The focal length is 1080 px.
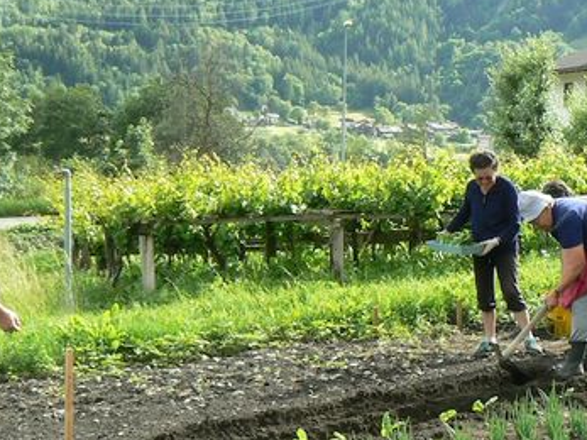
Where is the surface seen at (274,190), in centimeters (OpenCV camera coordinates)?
(-22, -35, 1276)

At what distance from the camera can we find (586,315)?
7.09 meters

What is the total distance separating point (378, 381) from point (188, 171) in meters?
6.24

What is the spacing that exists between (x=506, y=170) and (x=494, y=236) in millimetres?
7795

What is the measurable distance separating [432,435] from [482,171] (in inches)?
103

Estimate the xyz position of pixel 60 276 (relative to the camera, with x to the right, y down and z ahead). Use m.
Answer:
(-2.66, 0.65, 12.41)

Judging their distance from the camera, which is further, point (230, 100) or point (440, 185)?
point (230, 100)

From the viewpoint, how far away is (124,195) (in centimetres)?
1241

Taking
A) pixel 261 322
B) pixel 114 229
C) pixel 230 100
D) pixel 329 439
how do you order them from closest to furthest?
1. pixel 329 439
2. pixel 261 322
3. pixel 114 229
4. pixel 230 100

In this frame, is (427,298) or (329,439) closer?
(329,439)

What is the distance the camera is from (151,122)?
51.8 meters

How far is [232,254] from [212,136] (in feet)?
103

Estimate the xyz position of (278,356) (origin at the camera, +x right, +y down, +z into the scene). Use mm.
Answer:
(-119, 1061, 8376)

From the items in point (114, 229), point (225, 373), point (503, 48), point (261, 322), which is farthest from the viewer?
point (503, 48)

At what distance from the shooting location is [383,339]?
29.5 feet

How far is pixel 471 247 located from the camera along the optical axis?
25.8ft

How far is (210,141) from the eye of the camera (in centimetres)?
4367

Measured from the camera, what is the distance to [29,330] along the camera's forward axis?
8.82 m

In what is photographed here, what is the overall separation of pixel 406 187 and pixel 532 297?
133 inches

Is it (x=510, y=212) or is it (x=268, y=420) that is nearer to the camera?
(x=268, y=420)

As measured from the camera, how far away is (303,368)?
793 centimetres

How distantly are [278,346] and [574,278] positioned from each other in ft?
9.19

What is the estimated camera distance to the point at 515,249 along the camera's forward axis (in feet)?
26.7
